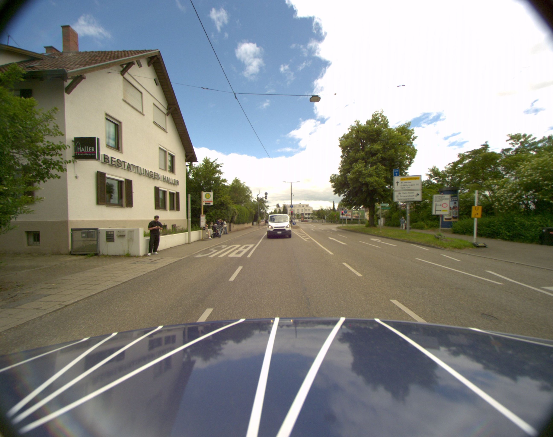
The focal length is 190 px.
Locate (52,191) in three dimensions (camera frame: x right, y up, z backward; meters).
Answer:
(-9.38, 1.20, -8.10)

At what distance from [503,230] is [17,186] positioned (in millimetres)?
20664

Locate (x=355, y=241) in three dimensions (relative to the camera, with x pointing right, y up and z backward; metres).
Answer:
(6.02, -1.56, -14.96)

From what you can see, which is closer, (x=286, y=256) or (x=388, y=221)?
(x=286, y=256)

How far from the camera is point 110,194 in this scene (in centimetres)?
1247

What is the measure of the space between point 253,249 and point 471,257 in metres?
10.3

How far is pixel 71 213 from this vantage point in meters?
8.31

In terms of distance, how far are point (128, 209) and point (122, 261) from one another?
16.1 feet

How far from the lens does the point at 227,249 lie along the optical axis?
10996mm

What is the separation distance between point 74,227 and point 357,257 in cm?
1231

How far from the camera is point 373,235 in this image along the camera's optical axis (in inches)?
748

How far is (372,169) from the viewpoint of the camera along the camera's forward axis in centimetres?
2102

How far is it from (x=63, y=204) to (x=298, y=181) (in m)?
33.4

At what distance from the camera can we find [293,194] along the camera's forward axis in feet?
125

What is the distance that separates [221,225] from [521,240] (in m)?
19.2

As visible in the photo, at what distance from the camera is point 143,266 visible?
23.2ft

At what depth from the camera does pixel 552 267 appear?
675 centimetres

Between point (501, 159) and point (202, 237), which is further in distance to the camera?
point (501, 159)

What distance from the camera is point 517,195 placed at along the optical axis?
1106 cm

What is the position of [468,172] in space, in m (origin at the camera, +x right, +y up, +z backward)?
(14.38, 3.65, -14.62)

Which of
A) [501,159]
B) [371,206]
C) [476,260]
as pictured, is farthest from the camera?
[371,206]

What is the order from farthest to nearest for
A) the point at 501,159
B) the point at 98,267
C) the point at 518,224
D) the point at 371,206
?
the point at 371,206, the point at 501,159, the point at 518,224, the point at 98,267

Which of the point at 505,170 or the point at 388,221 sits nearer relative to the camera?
the point at 505,170
